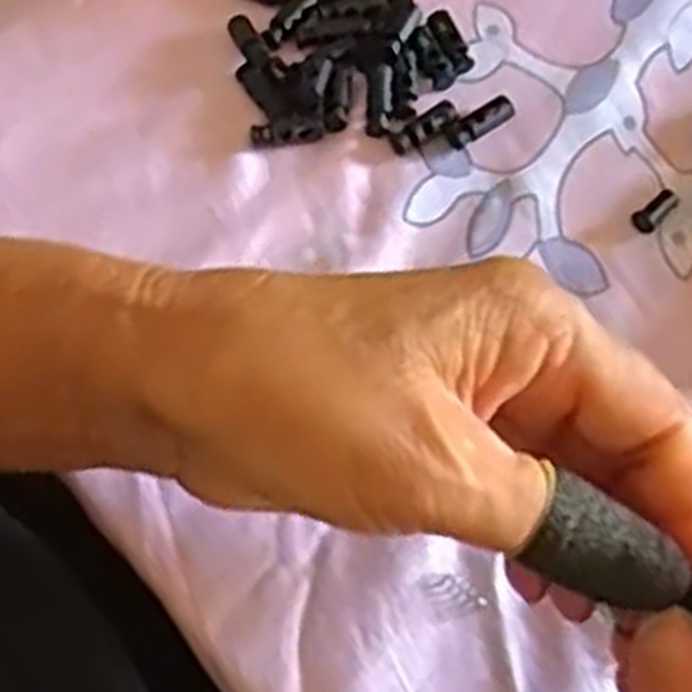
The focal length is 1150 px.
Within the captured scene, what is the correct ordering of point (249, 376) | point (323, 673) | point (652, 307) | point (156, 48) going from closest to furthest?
point (249, 376), point (323, 673), point (652, 307), point (156, 48)

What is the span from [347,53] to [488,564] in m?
0.183

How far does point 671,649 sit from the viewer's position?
253 millimetres

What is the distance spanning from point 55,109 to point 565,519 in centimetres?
23.8

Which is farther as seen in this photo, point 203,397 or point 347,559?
point 347,559

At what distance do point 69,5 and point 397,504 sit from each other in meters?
0.256

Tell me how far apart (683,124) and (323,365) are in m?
0.213

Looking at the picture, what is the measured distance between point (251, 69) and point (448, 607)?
191 millimetres

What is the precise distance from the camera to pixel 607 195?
1.256 feet

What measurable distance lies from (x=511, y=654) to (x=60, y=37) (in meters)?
0.257

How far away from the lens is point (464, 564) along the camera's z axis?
331mm

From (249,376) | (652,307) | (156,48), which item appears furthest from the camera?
(156,48)

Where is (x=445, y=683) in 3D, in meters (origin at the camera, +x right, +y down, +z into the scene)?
(0.026, 0.090, 0.320)

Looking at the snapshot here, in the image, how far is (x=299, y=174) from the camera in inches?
15.17

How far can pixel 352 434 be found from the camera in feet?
0.767

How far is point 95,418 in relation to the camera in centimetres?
26.0

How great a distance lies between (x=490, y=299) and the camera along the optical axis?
25.1 centimetres

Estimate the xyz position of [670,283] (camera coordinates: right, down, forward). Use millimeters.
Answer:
(102, -20, 369)

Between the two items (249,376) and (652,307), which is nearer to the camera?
(249,376)

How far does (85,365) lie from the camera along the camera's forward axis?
0.252 m

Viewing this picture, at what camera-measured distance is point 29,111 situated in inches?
15.32

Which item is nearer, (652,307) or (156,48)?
(652,307)

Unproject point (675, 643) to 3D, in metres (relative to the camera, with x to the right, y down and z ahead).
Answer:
(0.069, 0.062, 0.253)
